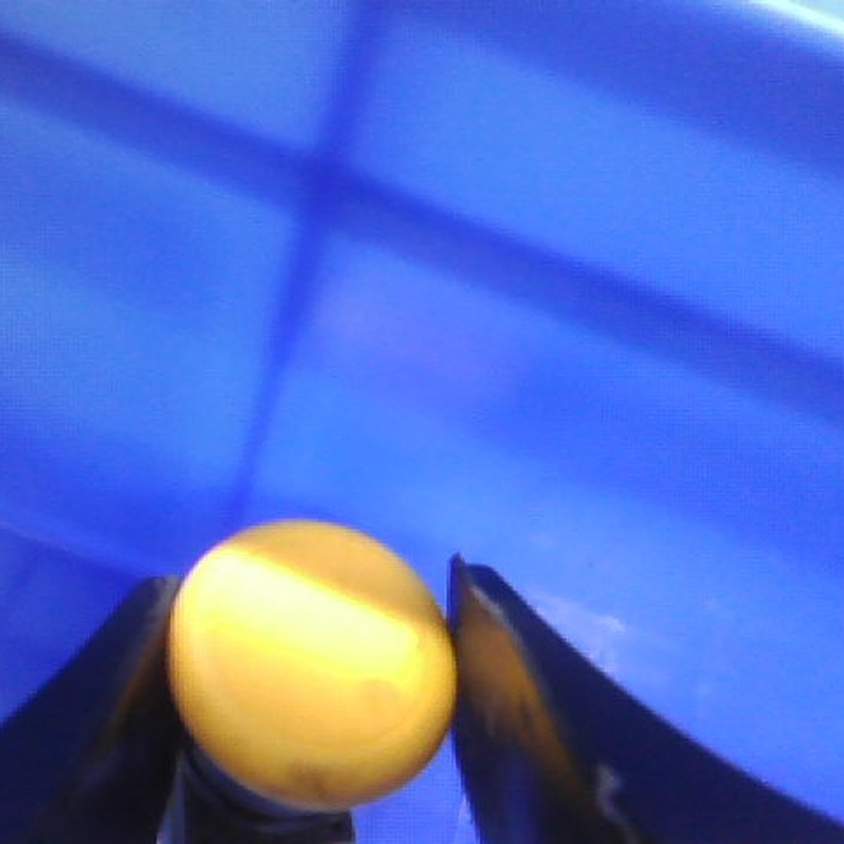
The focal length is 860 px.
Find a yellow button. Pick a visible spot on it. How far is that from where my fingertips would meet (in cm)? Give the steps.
Where the fingertips would meet: at (321, 639), depth ≈ 11.7 cm
Yellow button: at (313, 669), depth ≈ 9.0 cm
Forward = object depth - fingertip depth = 9.0 - 11.7 = -2.7 cm
Right of the fingertips ≈ -0.1 cm
Down from the fingertips ≈ -0.4 cm
Straight-line distance = √(forward² + right² + down²) = √((-2.7)² + (-0.1)² + (-0.4)²) = 2.7 cm
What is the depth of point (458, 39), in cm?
7.4
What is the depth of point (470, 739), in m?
0.087
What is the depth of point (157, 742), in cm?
7.9
